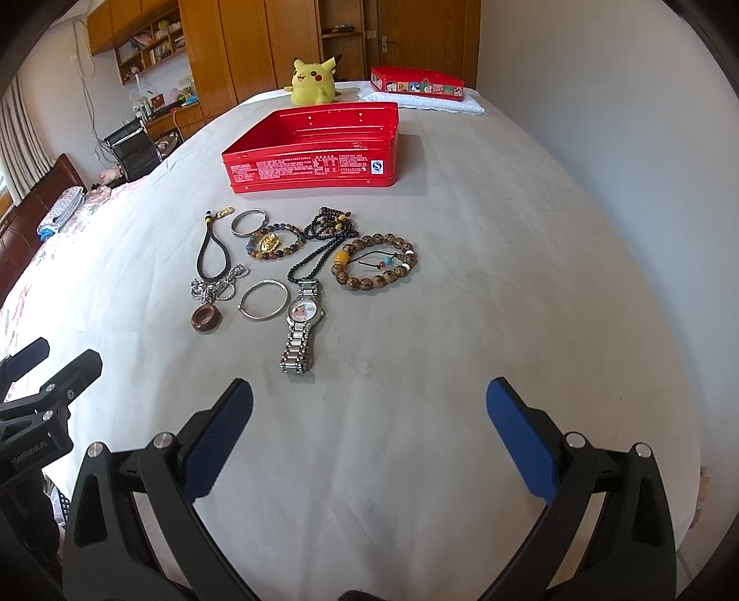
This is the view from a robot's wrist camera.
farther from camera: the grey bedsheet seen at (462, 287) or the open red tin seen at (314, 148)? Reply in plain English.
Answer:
Measured from the camera, the farther of the grey bedsheet seen at (462, 287) and the open red tin seen at (314, 148) is the open red tin.
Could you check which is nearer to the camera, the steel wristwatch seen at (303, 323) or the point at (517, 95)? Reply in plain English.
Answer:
Of the steel wristwatch seen at (303, 323) and the point at (517, 95), the shallower in depth is the steel wristwatch seen at (303, 323).
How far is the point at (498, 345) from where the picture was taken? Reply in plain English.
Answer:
Along the camera's viewing axis, the point at (498, 345) is 215 mm out.
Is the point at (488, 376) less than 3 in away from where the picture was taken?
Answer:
No
